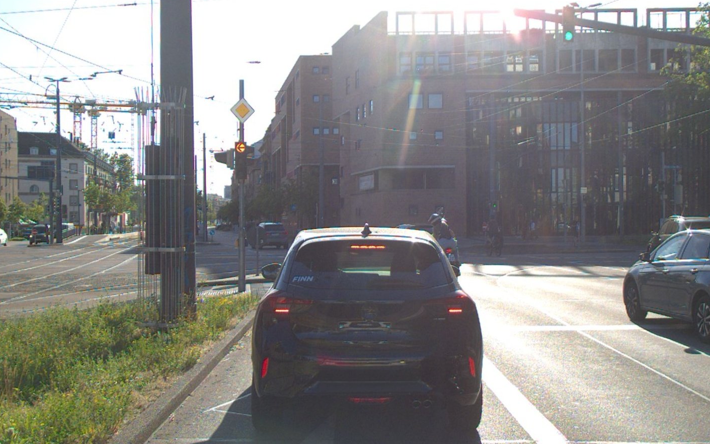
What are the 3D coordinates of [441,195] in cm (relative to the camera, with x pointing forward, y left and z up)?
(7473, -799, 233)

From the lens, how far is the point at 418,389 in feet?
17.9

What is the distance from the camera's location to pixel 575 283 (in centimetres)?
2074

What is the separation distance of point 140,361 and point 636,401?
474 centimetres

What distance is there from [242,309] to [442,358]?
25.8 feet

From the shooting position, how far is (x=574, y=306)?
15012mm

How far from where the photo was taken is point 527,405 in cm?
684

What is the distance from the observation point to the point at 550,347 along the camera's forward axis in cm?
986

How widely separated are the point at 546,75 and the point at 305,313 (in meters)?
73.4

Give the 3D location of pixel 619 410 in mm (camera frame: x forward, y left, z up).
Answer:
(6670, -2192, -1489)

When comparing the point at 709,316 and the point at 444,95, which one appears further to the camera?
the point at 444,95

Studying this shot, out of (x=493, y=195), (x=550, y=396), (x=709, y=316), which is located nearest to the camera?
(x=550, y=396)

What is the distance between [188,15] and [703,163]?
230 ft

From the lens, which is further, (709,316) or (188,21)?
(188,21)

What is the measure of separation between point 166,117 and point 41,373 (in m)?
4.13

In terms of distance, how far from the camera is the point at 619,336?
36.4 feet

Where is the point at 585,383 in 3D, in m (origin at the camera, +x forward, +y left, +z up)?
(7.80, -2.23, -1.49)

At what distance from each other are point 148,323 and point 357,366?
5743 millimetres

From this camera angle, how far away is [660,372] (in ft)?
27.8

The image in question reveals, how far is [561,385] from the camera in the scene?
25.3ft

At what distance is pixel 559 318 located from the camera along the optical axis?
13.0 meters

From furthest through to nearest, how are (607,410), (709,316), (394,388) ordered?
(709,316)
(607,410)
(394,388)
